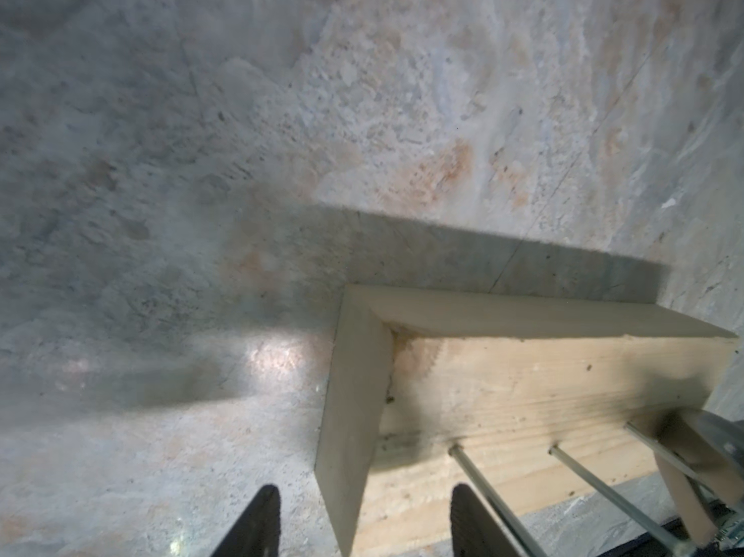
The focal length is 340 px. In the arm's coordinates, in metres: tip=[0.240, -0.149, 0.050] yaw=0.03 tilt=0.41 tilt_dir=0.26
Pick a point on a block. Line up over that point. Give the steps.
Block: at (503, 375)
Going straight down, the gripper lands at: (357, 479)
Gap right in the picture ≈ 0.048 m
Gap up in the picture ≈ 0.024 m
Picture right, in the arm's axes = (cos(yaw), sin(yaw)) = (cos(0.03), sin(0.03)) = (1.000, 0.030)
Picture up, in the arm's axes = (-sin(yaw), cos(yaw)) = (-0.030, 1.000)
Move = gap right · picture right + gap up · picture up = 0.048 · (1.000, 0.030) + 0.024 · (-0.030, 1.000) = (0.047, 0.025) m
Goal = tip + move = (0.240, -0.149) + (0.047, 0.025) = (0.287, -0.124) m
Length of the move = √(0.047² + 0.025²) = 0.053 m
Lined up to begin with (within 0.02 m)? 0.053 ≥ 0.02, so no
